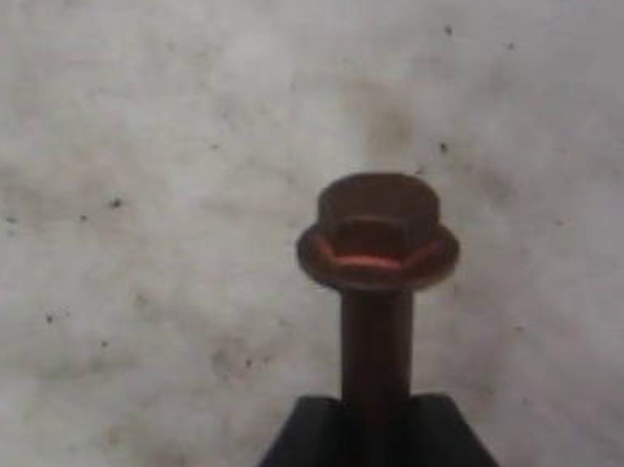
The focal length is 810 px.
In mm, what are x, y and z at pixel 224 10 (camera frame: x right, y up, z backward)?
(-14, 37, -135)

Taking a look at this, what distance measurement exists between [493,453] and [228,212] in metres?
0.071

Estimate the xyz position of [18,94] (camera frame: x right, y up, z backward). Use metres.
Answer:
(-0.049, 0.023, -0.140)

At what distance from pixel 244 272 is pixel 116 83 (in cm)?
4.0

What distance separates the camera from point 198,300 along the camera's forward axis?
0.493 feet

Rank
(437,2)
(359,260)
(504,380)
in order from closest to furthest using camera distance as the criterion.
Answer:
1. (359,260)
2. (437,2)
3. (504,380)

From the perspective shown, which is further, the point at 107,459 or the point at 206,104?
the point at 107,459

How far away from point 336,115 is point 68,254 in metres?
0.054

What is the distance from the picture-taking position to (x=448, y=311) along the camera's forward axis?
15.1 cm

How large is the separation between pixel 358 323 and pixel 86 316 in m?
0.069

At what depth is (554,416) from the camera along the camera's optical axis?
0.157m

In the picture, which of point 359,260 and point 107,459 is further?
point 107,459

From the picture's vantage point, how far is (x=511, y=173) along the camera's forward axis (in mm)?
143

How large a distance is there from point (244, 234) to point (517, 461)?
72 millimetres

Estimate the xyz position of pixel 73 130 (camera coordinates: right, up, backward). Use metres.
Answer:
(-0.040, 0.017, -0.141)

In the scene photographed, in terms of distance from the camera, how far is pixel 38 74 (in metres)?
0.139

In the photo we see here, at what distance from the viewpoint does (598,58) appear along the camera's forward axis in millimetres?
137

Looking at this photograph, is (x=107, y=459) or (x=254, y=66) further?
(x=107, y=459)

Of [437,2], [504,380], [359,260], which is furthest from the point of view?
[504,380]

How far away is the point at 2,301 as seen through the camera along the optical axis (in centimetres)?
15.0

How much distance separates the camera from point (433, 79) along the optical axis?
5.45 inches

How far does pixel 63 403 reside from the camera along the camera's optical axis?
0.156 meters
